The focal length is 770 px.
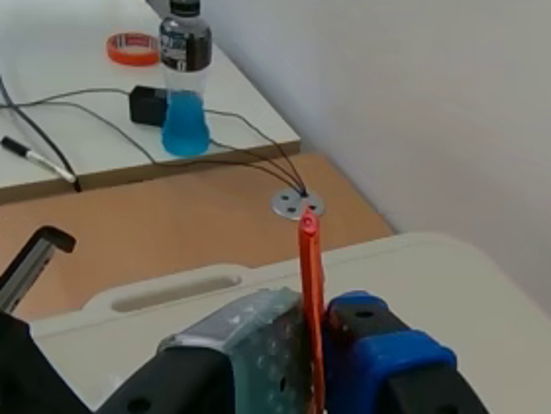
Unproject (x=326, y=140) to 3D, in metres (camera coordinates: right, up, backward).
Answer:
(0.081, 0.102, -1.215)

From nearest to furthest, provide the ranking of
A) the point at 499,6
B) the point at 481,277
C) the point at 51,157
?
the point at 481,277 → the point at 499,6 → the point at 51,157

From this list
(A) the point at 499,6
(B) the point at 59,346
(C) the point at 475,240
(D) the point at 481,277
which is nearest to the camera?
(B) the point at 59,346

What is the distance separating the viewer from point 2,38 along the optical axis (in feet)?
4.619

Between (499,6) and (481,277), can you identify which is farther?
(499,6)

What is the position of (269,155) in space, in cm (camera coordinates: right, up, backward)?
(-0.6, 7.5, -120.6)

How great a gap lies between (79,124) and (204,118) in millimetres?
183

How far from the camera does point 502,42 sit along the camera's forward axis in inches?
32.64

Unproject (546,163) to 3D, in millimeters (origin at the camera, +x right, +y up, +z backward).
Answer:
(288, 47, -801)

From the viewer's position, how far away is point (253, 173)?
3.811 ft

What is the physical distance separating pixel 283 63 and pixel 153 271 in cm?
47.2

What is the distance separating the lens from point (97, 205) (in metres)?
1.071

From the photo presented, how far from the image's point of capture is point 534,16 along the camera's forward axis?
783mm

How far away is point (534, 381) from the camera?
0.567 metres

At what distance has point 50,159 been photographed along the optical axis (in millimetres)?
1126

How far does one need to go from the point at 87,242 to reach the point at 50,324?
43.7 cm

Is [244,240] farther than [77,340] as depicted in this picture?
Yes

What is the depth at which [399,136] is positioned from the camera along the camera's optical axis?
1.036m

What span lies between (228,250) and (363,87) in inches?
11.78

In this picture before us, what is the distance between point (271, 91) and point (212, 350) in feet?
4.133

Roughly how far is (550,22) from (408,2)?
0.777 ft

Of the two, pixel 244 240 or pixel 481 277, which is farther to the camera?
pixel 244 240

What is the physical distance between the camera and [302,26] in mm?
1209
